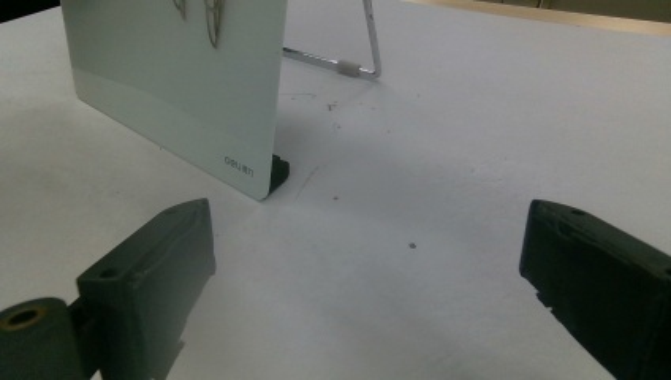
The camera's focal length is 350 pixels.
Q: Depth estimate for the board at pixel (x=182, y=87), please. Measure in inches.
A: It's about 7.4 in away.
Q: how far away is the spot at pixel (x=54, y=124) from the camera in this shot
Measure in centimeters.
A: Around 24.6 cm.
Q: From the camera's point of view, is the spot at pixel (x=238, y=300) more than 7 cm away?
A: yes
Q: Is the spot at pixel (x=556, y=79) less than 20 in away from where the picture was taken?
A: yes
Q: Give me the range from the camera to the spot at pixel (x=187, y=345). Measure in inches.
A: 4.9 in or so.
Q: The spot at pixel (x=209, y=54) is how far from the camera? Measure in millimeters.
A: Roughly 168 mm from the viewpoint.
